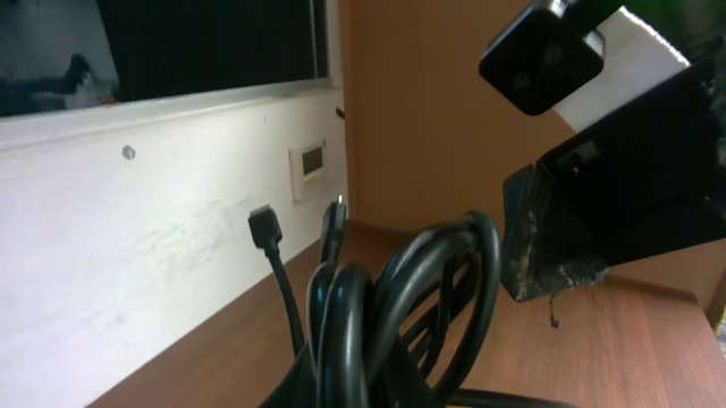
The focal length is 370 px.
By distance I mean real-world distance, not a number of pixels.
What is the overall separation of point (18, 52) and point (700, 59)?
0.63m

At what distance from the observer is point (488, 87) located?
0.79 m

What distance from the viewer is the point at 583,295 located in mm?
730

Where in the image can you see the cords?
(390, 317)

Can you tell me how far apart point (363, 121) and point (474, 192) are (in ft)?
1.10

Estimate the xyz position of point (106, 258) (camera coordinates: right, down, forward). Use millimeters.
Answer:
(-359, 76, 509)

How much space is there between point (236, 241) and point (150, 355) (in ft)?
0.77

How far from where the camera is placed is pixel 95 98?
20.10 inches

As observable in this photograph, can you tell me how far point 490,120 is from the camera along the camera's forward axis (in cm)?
81.4

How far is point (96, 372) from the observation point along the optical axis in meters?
0.52

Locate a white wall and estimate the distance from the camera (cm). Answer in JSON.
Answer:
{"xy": [135, 237], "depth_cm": 54.1}

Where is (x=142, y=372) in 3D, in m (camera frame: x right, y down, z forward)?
(-0.347, 0.263, 0.572)

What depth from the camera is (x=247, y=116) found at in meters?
0.69

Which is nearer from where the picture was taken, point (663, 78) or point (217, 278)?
point (663, 78)

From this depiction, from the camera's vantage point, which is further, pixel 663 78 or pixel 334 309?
pixel 663 78

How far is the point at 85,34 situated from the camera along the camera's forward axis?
49.3cm

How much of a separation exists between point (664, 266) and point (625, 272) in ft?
0.22

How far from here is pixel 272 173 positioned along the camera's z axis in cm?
77.3

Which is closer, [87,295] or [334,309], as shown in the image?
[334,309]
